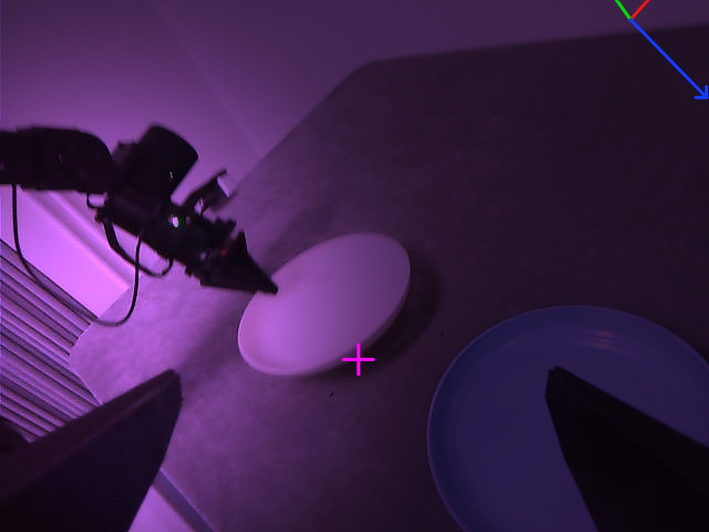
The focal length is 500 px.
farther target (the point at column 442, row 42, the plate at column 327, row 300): the point at column 442, row 42
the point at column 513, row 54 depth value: 778 millimetres
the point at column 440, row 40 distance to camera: 882 millimetres
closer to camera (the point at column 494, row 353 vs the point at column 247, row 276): the point at column 494, row 353
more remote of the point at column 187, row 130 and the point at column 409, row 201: the point at column 187, row 130
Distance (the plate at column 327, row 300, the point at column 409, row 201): 177 millimetres
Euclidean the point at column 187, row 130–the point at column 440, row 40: 763 millimetres
